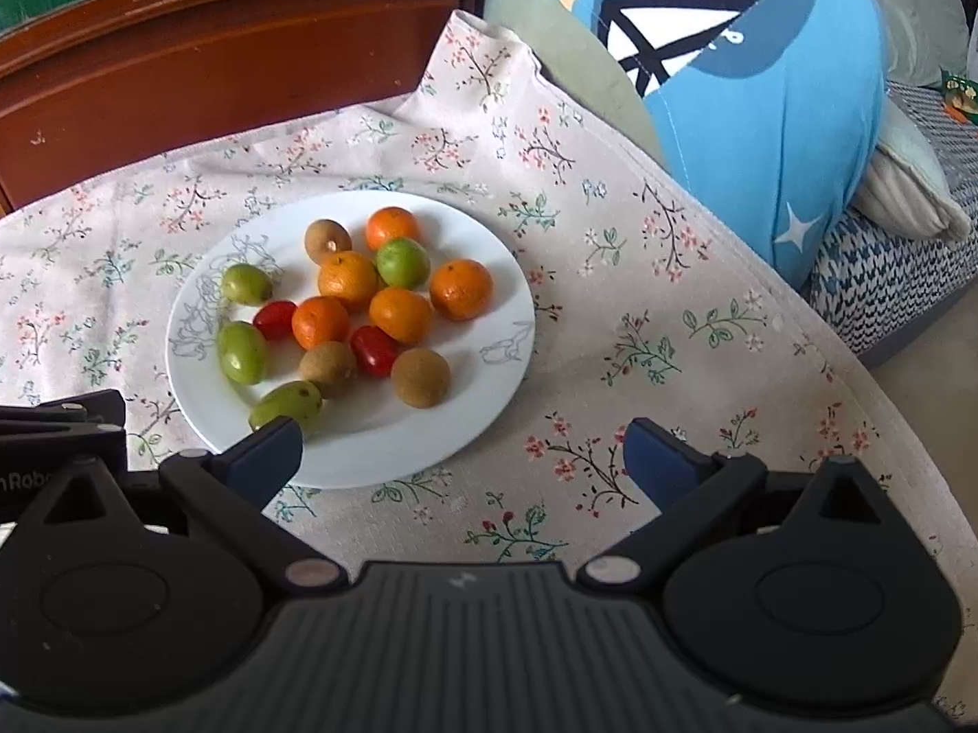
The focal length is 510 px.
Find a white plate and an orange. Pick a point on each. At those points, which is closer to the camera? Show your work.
White plate: pixel (367, 440), depth ≈ 22.9 cm
Orange: pixel (401, 313), depth ≈ 25.1 cm
Depths: 22.9 < 25.1
Answer: white plate
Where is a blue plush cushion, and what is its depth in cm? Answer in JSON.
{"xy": [744, 34], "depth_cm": 17.1}
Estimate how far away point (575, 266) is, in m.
0.32
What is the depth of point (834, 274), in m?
0.26
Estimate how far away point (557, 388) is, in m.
0.26
